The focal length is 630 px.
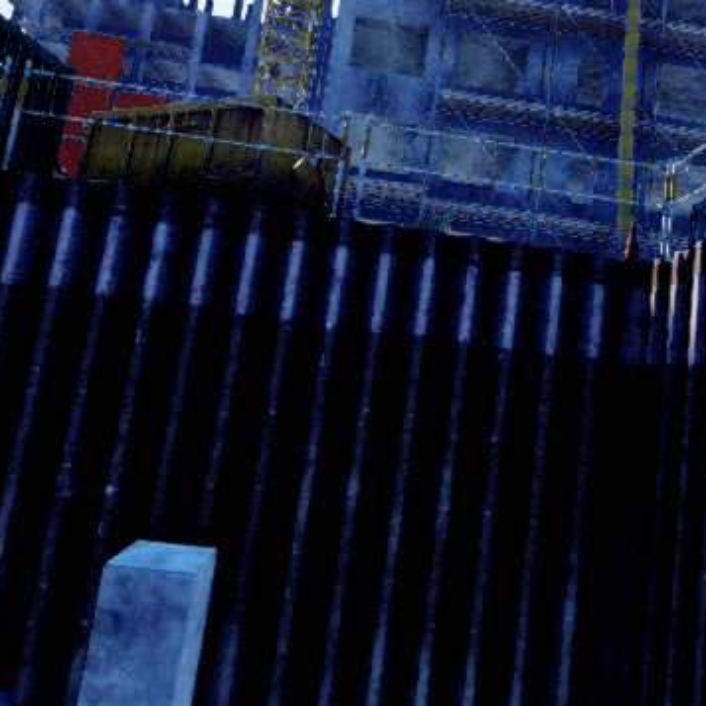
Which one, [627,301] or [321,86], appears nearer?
[627,301]

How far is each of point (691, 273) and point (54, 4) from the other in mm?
58885

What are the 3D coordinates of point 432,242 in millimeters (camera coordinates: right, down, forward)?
(936, -1298, 7112)

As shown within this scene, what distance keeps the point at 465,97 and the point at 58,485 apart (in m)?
18.8

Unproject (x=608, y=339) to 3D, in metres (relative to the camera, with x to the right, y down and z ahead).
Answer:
(3.02, -0.18, 7.13)

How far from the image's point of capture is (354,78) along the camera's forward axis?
76.1ft

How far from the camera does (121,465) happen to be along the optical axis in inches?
285

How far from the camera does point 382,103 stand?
23.1 metres

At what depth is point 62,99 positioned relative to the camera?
35.2ft

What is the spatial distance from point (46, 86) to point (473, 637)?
1012cm

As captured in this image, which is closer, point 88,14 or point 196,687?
point 196,687

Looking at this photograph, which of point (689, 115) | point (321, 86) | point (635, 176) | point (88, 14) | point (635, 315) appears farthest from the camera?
point (321, 86)

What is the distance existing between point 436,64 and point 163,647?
23.0m

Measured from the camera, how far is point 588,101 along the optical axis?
91.6 ft

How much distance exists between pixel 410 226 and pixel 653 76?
37.7 ft

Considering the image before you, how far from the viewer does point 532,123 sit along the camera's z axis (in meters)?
22.6

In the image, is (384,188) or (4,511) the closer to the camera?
(4,511)

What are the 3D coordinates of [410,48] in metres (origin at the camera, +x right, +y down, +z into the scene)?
(2.54, -13.29, 26.08)

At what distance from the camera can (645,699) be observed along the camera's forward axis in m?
6.25

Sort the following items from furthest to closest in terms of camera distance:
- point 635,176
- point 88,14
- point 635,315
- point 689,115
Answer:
point 88,14, point 689,115, point 635,176, point 635,315

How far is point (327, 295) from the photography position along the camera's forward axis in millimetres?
7192

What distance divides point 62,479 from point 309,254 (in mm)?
3476

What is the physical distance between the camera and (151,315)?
7.26m
